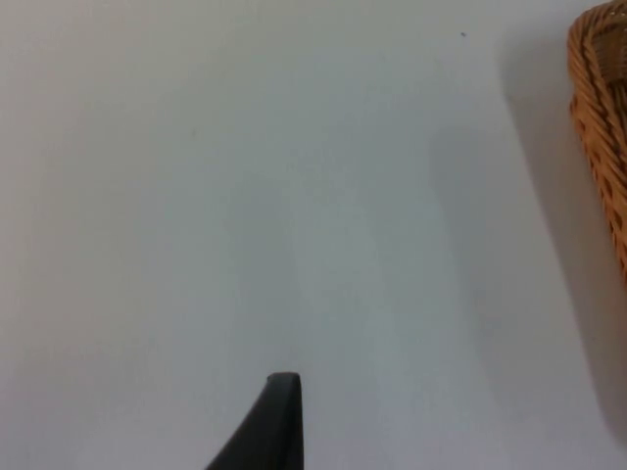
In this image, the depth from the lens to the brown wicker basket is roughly 39.2cm.
